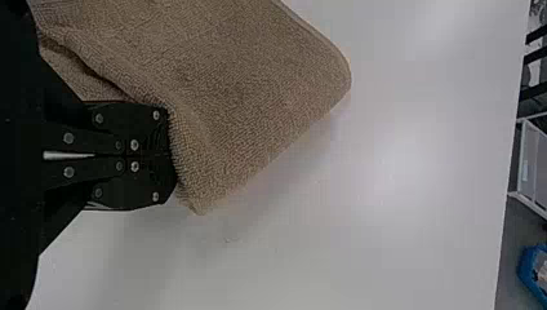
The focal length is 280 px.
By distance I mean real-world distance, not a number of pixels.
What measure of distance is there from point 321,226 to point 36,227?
0.198 m

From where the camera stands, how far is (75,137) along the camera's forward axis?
11.1cm

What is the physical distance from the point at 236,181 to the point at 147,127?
7.0 centimetres

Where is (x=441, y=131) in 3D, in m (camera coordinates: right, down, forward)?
(0.197, -0.027, 0.335)

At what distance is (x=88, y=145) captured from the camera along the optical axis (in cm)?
11.7

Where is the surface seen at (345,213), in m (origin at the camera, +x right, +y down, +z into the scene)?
(0.062, 0.055, 0.258)

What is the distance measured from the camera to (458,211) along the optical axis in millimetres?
311

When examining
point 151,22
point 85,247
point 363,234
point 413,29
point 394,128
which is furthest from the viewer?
point 413,29

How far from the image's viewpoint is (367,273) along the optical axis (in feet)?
0.822

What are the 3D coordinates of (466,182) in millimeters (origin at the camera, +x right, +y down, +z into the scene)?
(223, 34, 328)

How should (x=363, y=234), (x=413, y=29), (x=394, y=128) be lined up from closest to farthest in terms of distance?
(x=363, y=234)
(x=394, y=128)
(x=413, y=29)

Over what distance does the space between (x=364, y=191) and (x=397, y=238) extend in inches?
2.22

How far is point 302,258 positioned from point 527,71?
2655 mm

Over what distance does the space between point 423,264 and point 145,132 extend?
0.910ft

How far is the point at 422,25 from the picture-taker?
375 millimetres

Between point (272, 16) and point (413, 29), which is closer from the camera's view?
point (272, 16)

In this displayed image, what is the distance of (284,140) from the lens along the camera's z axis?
0.732ft

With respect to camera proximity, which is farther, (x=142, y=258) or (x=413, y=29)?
(x=413, y=29)

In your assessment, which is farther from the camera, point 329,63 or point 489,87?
point 489,87

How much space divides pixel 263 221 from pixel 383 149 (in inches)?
5.98

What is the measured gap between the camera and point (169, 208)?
0.204 meters

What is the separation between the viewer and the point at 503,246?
151.2 cm

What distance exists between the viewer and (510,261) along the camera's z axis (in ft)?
4.911
